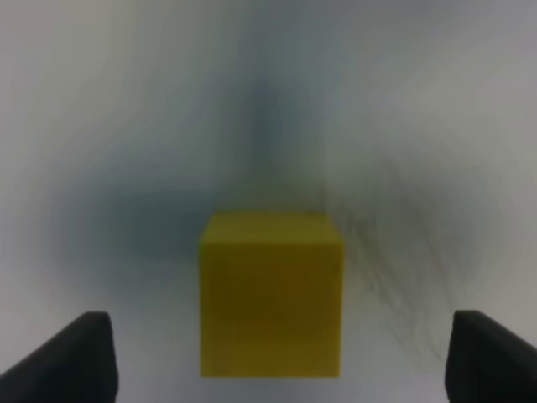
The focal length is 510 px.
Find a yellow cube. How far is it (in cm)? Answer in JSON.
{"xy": [271, 266], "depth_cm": 15.0}
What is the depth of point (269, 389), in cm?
20.0
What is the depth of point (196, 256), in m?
0.191
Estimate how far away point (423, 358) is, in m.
0.199
